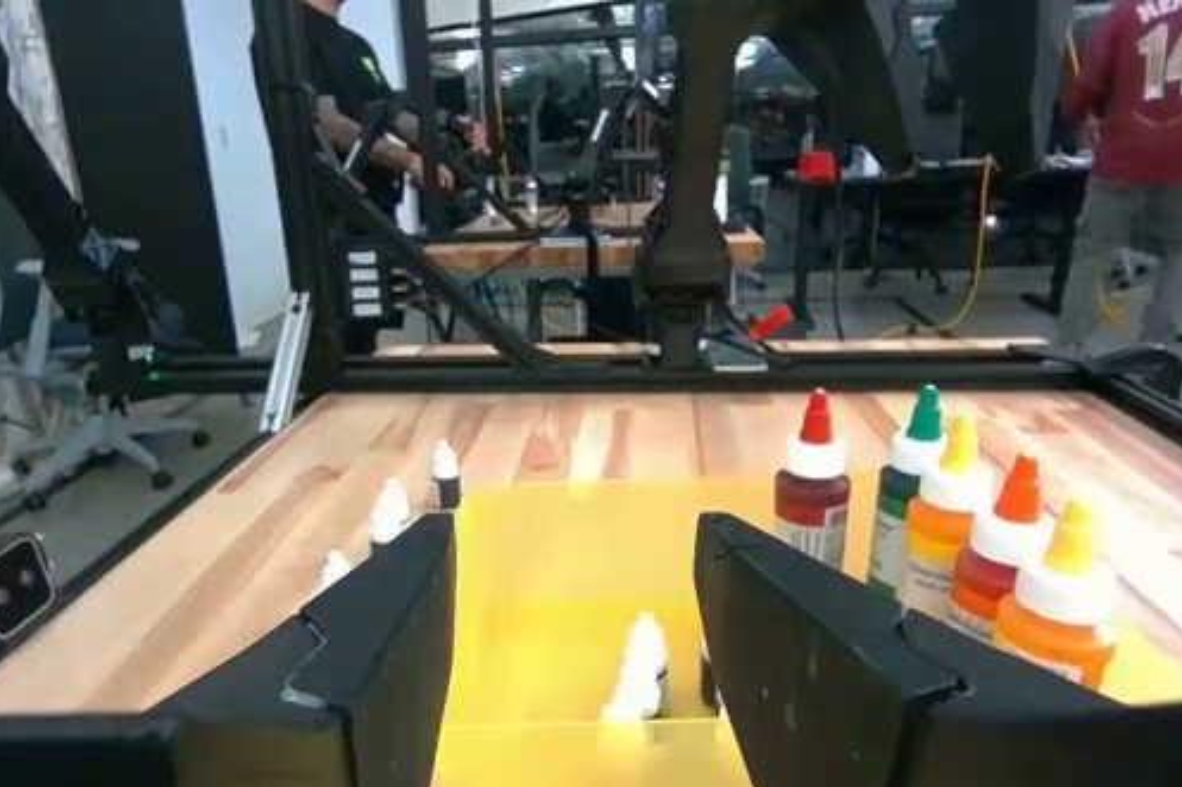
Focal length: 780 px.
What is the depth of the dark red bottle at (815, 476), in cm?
35.2
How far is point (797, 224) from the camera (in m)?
4.41
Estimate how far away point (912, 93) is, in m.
0.26
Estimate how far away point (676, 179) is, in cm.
64.0
